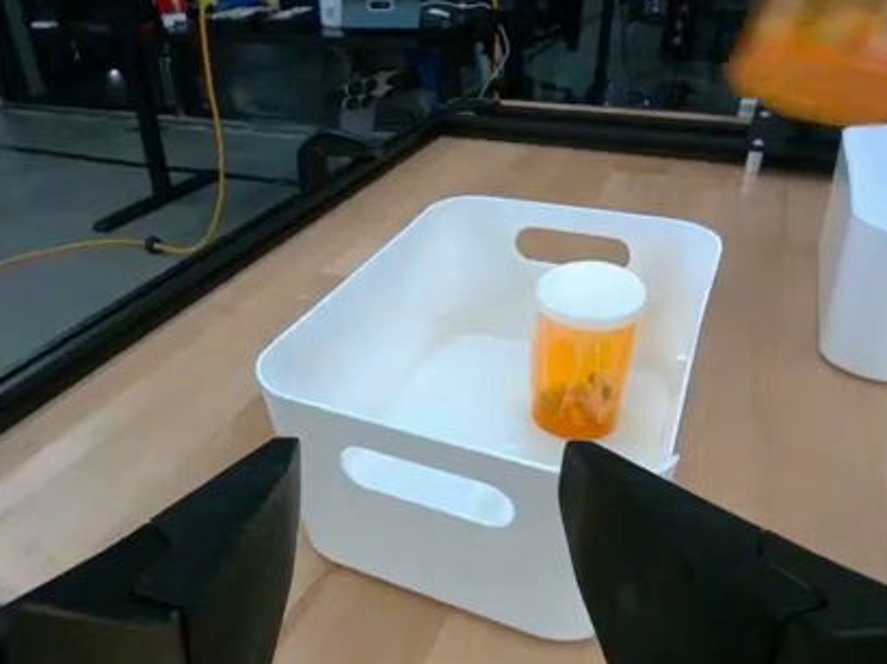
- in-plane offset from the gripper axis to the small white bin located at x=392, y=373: left by 0.1 centimetres, then down by 7.1 centimetres
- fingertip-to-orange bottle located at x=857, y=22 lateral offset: right by 9.8 centimetres
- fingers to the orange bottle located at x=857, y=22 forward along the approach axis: 7.4 centimetres
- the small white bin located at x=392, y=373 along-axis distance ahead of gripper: 22.7 centimetres
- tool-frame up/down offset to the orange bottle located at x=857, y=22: up by 7.2 centimetres
